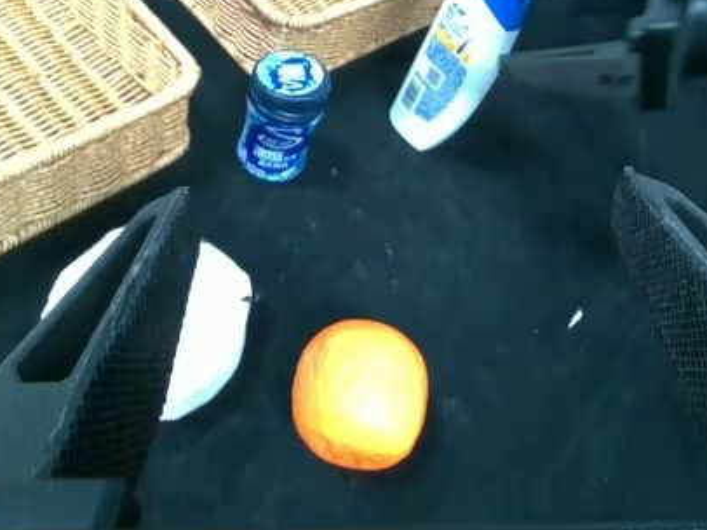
For the orange, the width is 3 inches.
From the lens, the orange is about 11 inches away.
